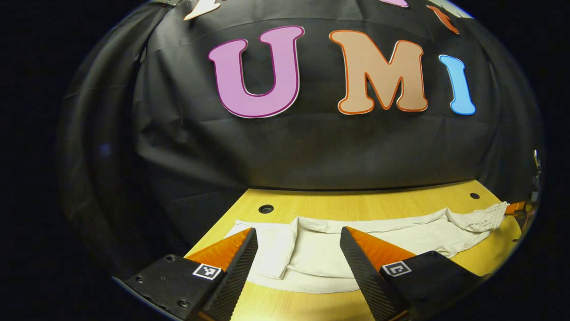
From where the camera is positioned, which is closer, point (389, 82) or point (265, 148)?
point (389, 82)

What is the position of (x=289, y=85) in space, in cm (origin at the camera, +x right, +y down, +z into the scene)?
(0.9, -23.2, 40.9)

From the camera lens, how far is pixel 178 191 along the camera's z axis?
614mm

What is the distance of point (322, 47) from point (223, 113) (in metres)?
0.376

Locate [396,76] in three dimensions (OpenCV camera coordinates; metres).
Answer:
(0.317, -0.279, 0.345)

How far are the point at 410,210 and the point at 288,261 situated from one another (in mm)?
416

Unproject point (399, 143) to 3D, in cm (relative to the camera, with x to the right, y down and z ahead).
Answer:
(37.0, -6.1, 44.5)

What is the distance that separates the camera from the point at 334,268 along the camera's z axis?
0.877 feet

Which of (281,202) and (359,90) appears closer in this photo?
(359,90)

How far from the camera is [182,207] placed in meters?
0.639

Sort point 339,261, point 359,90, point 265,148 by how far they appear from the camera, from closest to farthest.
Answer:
1. point 339,261
2. point 359,90
3. point 265,148

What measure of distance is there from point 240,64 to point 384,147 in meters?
0.535

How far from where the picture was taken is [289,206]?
0.562 metres

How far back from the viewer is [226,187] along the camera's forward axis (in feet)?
2.189

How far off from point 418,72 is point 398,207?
0.509 meters

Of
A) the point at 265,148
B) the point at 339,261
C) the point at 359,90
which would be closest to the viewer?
the point at 339,261

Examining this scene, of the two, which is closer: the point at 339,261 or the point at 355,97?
the point at 339,261

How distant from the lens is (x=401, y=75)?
338 millimetres

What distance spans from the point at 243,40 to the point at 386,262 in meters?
0.597

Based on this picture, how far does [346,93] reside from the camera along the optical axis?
1.317 feet

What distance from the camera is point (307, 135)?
0.491 metres

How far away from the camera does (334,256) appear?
0.306m

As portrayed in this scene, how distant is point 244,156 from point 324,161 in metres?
0.276
